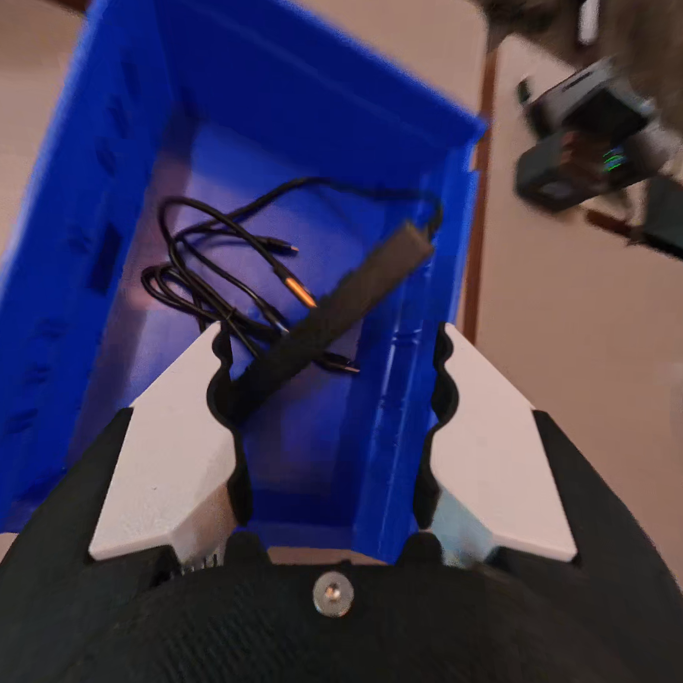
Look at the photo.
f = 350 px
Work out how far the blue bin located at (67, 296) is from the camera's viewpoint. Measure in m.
approx. 0.176 m

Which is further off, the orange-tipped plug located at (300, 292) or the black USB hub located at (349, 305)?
the orange-tipped plug

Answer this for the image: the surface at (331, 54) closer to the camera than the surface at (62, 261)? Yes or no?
no

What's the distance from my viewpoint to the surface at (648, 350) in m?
approx. 0.472 m

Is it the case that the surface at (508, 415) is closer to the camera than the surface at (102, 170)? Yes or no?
yes

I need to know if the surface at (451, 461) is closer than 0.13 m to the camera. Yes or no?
yes

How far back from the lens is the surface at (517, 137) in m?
approx. 0.399 m

